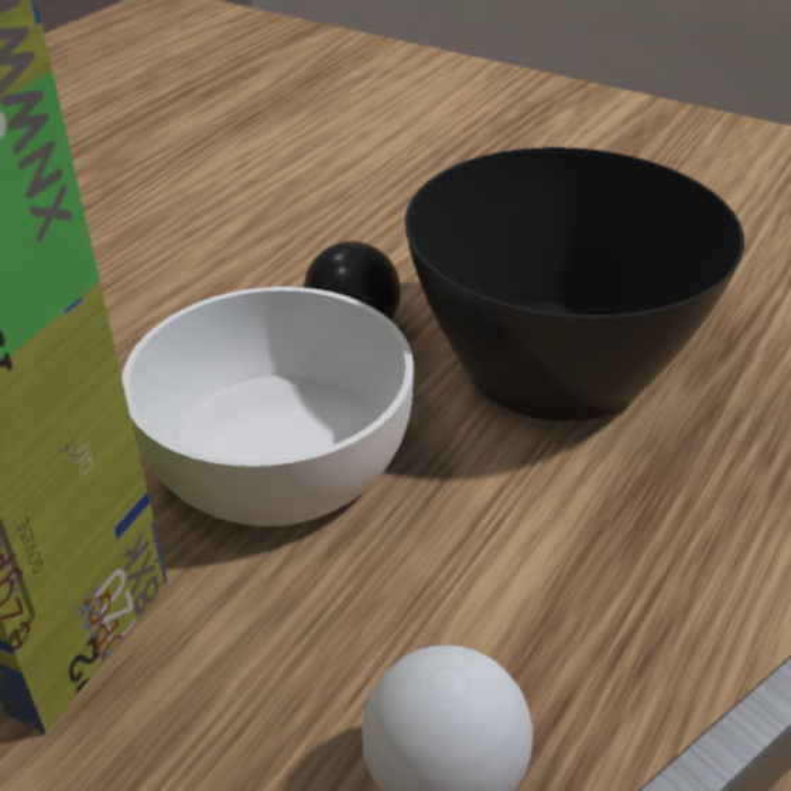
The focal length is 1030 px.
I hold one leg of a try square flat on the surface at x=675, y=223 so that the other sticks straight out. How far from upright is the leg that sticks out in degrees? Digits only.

72

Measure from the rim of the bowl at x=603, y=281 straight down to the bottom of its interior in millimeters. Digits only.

60

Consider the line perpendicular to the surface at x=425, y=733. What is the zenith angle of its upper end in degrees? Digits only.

36

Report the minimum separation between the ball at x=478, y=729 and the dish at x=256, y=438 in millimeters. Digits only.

69

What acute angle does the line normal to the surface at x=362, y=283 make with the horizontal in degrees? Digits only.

40

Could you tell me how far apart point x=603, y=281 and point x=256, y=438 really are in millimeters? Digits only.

163

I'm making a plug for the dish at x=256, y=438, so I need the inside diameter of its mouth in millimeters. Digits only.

92

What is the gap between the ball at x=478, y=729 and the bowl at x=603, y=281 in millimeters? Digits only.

112

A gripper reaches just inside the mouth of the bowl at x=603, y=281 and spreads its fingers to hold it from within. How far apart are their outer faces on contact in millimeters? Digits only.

118

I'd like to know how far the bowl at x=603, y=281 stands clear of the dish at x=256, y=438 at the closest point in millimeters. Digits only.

15

